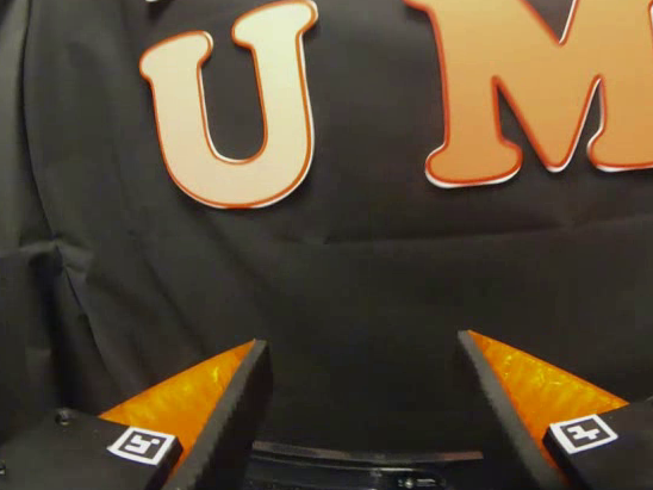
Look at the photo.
<question>Estimate the camera's range to the booth wall at (360, 256).
1) 241.5 centimetres
2) 55.9 centimetres
3) 116.2 centimetres
4) 501.6 centimetres</question>
<answer>2) 55.9 centimetres</answer>
<question>How far is the surface at (486, 14) from me, looking through this camera?
1) 40.4 centimetres
2) 25.8 centimetres
3) 63.2 centimetres</question>
<answer>1) 40.4 centimetres</answer>
<question>Which is further into the scene, the small square white-bordered marker at (143, 445) or the surface at (125, 314)?
1) the surface at (125, 314)
2) the small square white-bordered marker at (143, 445)</question>
<answer>1) the surface at (125, 314)</answer>
<question>The surface at (460, 192) is how far from the camera?
1) 49.2 centimetres
2) 100.3 centimetres
3) 11.8 centimetres
4) 24.1 centimetres</question>
<answer>1) 49.2 centimetres</answer>
<question>Distance between the small square white-bordered marker at (143, 445) and the booth wall at (360, 256) please
1) 93.7 centimetres
2) 25.9 centimetres
3) 49.2 centimetres
4) 178.2 centimetres</question>
<answer>3) 49.2 centimetres</answer>
<question>The surface at (99, 379) or the surface at (466, 156), farther from camera?
1) the surface at (99, 379)
2) the surface at (466, 156)</question>
<answer>1) the surface at (99, 379)</answer>
